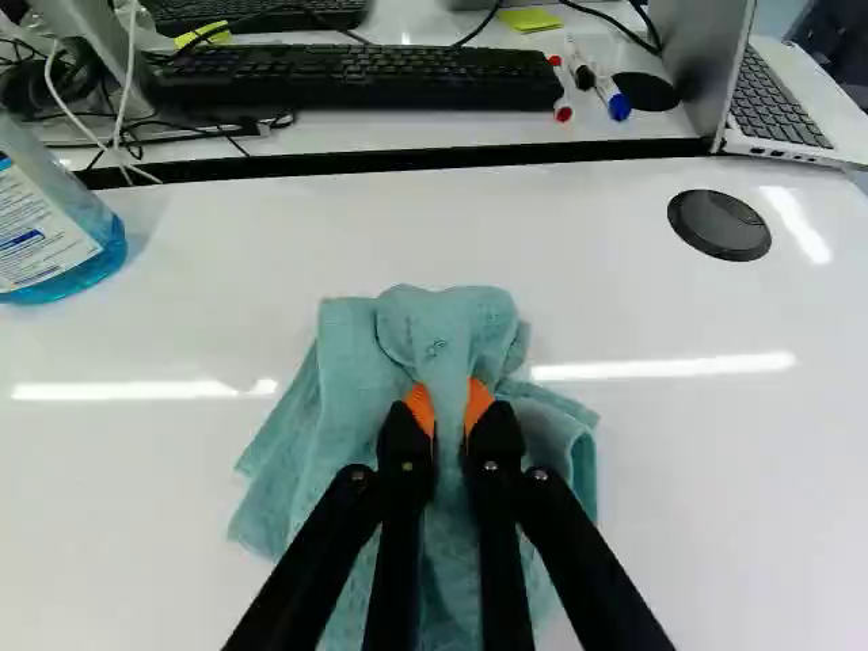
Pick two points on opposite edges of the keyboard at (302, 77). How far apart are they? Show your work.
Physical size ≈ 42.3 cm
Endpoints: (158, 78), (556, 77)
Apparent size = √((556 − 158)² + (78 − 77)²) = 398 px
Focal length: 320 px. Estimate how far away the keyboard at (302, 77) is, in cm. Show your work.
Distance from the camera = focal length × physical size ÷ apparent size = 320 × 42.3 ÷ 398 = 34.0 cm
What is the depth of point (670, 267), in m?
0.265
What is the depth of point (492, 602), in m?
0.085
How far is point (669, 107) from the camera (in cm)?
36.6
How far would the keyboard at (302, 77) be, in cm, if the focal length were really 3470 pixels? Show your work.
Distance from the camera = focal length × physical size ÷ apparent size = 3470 × 42.3 ÷ 398 = 368.8 cm
